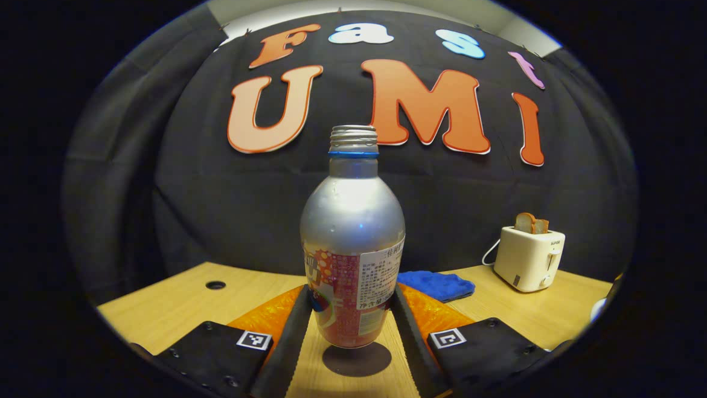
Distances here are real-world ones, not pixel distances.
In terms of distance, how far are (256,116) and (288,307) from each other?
1.756 ft

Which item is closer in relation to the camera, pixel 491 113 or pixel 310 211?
pixel 310 211

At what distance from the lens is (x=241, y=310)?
0.854 ft

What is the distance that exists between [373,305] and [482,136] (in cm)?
55.8

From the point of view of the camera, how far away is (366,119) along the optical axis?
1.422ft

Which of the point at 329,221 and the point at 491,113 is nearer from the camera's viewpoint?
the point at 329,221

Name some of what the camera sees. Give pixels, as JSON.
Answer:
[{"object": "silver water bottle", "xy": [352, 223]}, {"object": "dark round coaster", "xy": [357, 359]}]

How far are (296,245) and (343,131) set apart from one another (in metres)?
0.425

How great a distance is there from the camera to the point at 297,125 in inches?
17.26

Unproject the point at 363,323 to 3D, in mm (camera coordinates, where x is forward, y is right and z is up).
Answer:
(107, 8, -97)

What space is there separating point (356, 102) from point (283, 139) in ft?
0.700

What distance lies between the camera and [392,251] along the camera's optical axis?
9.7 cm

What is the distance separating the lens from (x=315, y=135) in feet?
1.439

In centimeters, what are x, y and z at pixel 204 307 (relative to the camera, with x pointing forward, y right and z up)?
(23.1, -28.6, -23.8)

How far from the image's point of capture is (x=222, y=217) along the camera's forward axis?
17.55 inches

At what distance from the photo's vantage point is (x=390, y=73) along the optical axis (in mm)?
425

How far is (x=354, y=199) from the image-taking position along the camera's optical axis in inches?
3.61
